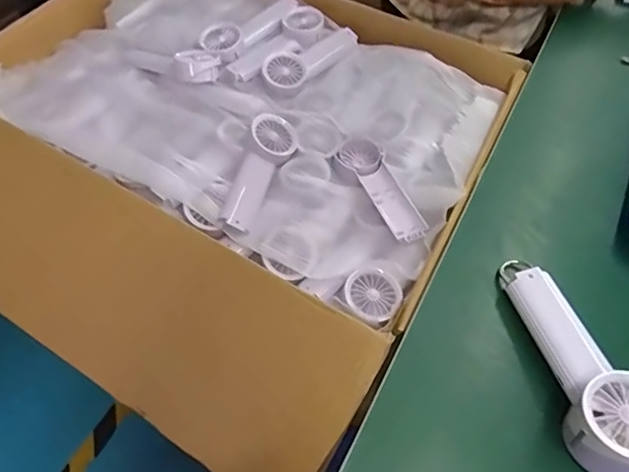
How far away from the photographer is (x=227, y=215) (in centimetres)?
57.0

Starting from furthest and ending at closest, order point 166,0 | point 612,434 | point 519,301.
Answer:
1. point 166,0
2. point 519,301
3. point 612,434

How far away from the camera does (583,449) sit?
0.365 meters

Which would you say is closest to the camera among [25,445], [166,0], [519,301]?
[519,301]

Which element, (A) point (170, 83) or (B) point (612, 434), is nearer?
(B) point (612, 434)

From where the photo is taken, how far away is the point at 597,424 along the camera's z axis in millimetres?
349

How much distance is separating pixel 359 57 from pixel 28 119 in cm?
48.4

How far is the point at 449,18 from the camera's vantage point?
90.0 centimetres

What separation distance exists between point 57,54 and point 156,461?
2.774 feet

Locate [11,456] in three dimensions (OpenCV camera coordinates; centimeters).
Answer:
(-66.4, 48.5, 110.0)

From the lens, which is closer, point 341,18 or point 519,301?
point 519,301

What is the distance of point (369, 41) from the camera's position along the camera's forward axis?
74.7cm

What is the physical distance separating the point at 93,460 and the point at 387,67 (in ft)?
3.319

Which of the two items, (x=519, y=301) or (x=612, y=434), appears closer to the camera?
(x=612, y=434)

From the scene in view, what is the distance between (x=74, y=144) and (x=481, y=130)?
540mm

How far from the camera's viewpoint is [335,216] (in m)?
0.606

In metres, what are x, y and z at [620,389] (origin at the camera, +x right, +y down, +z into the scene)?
(0.227, 0.113, 0.363)

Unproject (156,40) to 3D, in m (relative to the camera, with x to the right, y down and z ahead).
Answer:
(-0.256, -0.317, 0.808)

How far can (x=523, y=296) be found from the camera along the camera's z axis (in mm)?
441

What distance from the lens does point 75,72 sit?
2.432 feet

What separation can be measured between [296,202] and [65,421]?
868mm

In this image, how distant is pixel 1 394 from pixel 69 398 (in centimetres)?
17.1

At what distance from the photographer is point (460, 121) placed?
62.3 centimetres
